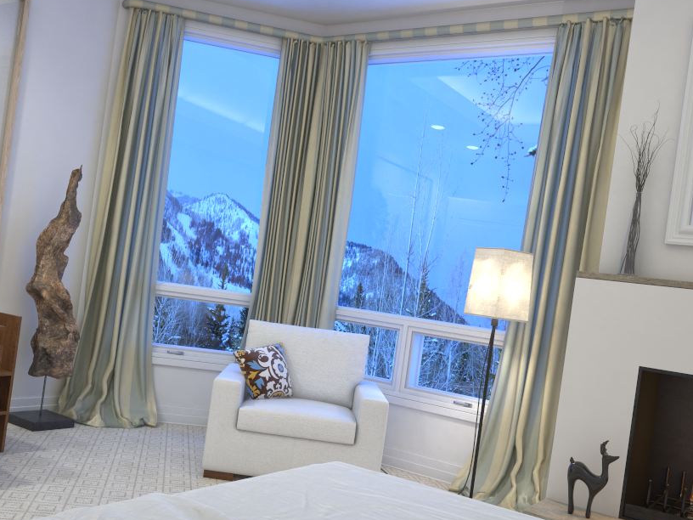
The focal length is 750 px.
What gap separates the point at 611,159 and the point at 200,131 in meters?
2.33

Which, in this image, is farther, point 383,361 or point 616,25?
point 383,361

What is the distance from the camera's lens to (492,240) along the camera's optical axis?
4.01 metres

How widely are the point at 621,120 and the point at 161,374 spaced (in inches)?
111

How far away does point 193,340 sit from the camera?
4443 millimetres

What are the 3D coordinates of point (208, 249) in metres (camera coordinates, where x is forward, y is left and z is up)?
(4.53, 0.84, 0.06)

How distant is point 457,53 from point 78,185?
223 cm

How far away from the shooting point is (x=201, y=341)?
4.46 meters

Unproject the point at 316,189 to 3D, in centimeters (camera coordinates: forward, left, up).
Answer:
(450, 18, 42)

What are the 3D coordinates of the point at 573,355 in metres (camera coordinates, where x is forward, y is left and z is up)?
(3.16, -0.94, -0.40)

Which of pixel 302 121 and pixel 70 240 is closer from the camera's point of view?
pixel 70 240

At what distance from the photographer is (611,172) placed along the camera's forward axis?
10.7ft

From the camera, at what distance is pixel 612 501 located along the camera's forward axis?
3.02m

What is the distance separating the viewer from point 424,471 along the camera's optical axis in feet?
13.0

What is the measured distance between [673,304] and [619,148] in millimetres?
712

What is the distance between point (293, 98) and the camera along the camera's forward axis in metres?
4.54

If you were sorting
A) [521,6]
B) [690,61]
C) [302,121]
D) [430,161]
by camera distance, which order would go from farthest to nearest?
[302,121] > [430,161] > [521,6] > [690,61]

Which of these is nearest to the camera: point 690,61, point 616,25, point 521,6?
point 690,61

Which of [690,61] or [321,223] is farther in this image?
[321,223]

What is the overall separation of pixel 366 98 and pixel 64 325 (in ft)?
7.08

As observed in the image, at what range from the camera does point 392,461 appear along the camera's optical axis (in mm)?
4074

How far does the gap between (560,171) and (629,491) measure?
1523 millimetres

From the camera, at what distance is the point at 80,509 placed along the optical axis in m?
1.16
